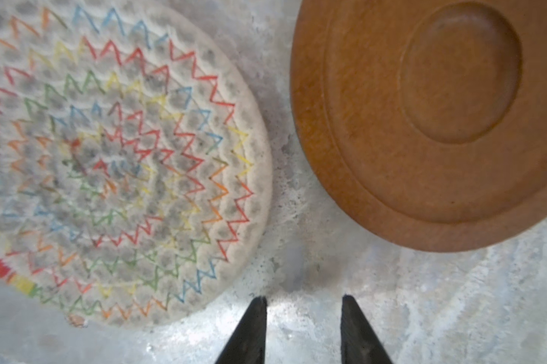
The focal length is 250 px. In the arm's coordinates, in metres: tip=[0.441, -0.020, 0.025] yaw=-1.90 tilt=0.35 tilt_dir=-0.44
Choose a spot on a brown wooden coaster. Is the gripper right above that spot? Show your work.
Brown wooden coaster: pixel (466, 39)
Going straight down, the gripper lands at: (301, 297)
Error right in the picture ~ 0.055 m
Error up in the picture ~ 0.091 m
Picture right, in the arm's axes = (cos(yaw), sin(yaw)) = (cos(-1.90), sin(-1.90)) = (-0.323, -0.946)
Picture up, in the arm's axes = (-sin(yaw), cos(yaw)) = (0.946, -0.323)
Move = error right * picture right + error up * picture up = 0.055 * (-0.323, -0.946) + 0.091 * (0.946, -0.323) = (0.068, -0.081) m
Target = tip + move = (0.441, -0.020) + (0.068, -0.081) = (0.509, -0.101) m
Length of the move = sqrt(0.068**2 + (-0.081)**2) = 0.106 m
Lined up (within 0.02 m)? 0.106 >= 0.02, so no
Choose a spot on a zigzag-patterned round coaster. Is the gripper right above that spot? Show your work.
Zigzag-patterned round coaster: pixel (111, 153)
Going straight down, the gripper lands at: (301, 297)
Error right in the picture ~ -0.062 m
Error up in the picture ~ 0.054 m
Picture right, in the arm's axes = (cos(yaw), sin(yaw)) = (cos(-1.90), sin(-1.90)) = (-0.323, -0.946)
Picture up, in the arm's axes = (-sin(yaw), cos(yaw)) = (0.946, -0.323)
Move = error right * picture right + error up * picture up = -0.062 * (-0.323, -0.946) + 0.054 * (0.946, -0.323) = (0.071, 0.041) m
Target = tip + move = (0.441, -0.020) + (0.071, 0.041) = (0.512, 0.021) m
Length of the move = sqrt(0.071**2 + 0.041**2) = 0.082 m
Lined up (within 0.02 m)? 0.082 >= 0.02, so no
